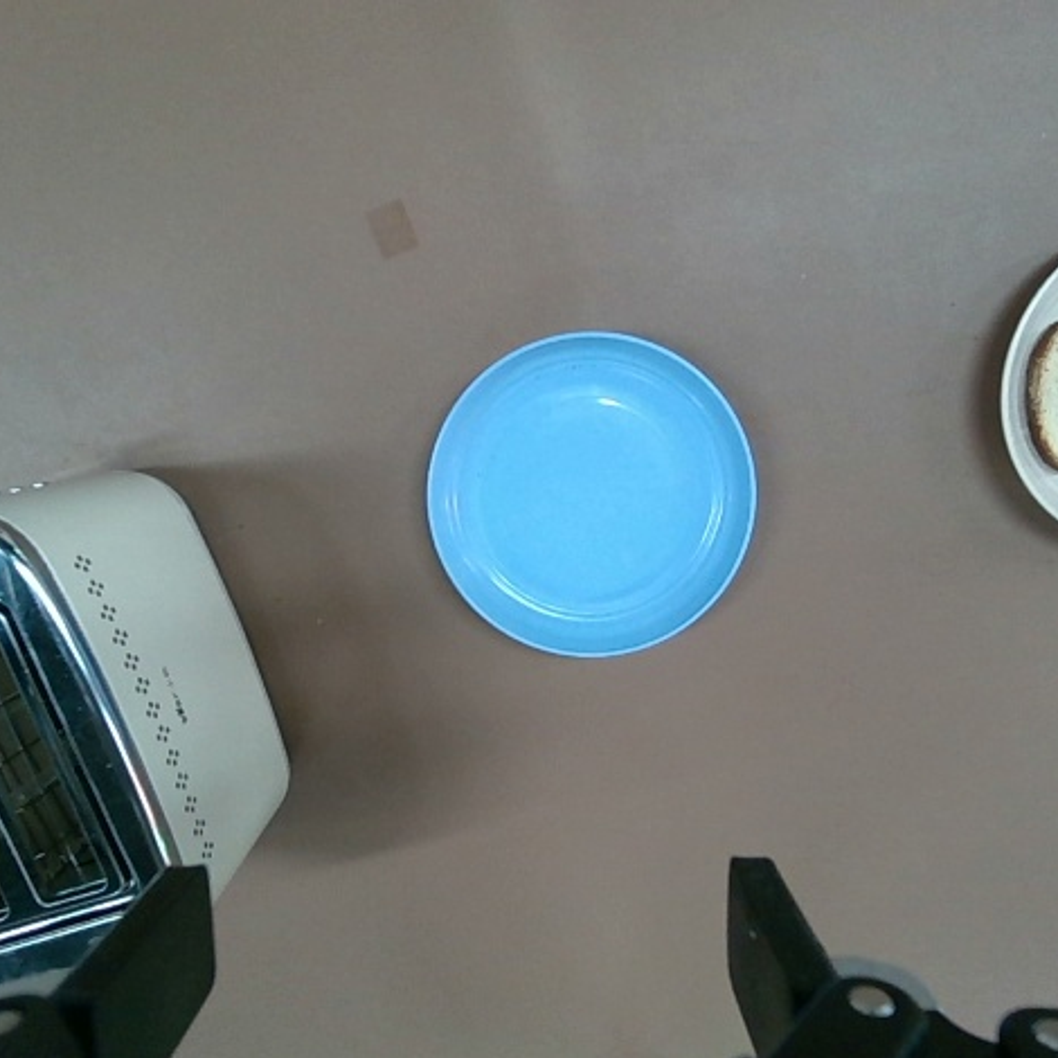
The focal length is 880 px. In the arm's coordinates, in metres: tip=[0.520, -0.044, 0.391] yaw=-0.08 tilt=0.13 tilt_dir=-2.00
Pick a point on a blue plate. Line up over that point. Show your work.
Blue plate: at (593, 471)
Where the gripper would land: (542, 521)
Error right in the image ≈ 0.032 m
Error up in the image ≈ 0.031 m
Image right, in the arm's axes = (cos(yaw), sin(yaw)) = (cos(-0.08), sin(-0.08)) = (0.997, -0.080)
Image up, in the arm's axes = (-sin(yaw), cos(yaw)) = (0.080, 0.997)
Move = error right · image right + error up · image up = 0.032 · (0.997, -0.080) + 0.031 · (0.080, 0.997) = (0.034, 0.028) m
Target = tip + move = (0.520, -0.044) + (0.034, 0.028) = (0.554, -0.016) m
Distance to move = √(0.034² + 0.028²) = 0.044 m
Lined up already (within 0.02 m)? 0.044 ≥ 0.02, so no
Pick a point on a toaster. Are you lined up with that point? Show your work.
Toaster: at (57, 620)
Where the gripper would land: (542, 521)
Error right in the image ≈ -0.213 m
Error up in the image ≈ -0.013 m
Image right, in the arm's axes = (cos(yaw), sin(yaw)) = (cos(-0.08), sin(-0.08)) = (0.997, -0.080)
Image up, in the arm's axes = (-sin(yaw), cos(yaw)) = (0.080, 0.997)
Move = error right · image right + error up · image up = -0.213 · (0.997, -0.080) + (-0.013) · (0.080, 0.997) = (-0.213, 0.004) m
Target = tip + move = (0.520, -0.044) + (-0.213, 0.004) = (0.307, -0.040) m
Distance to move = √((-0.213)² + 0.004²) = 0.213 m
Lined up (within 0.02 m)? 0.213 ≥ 0.02, so no
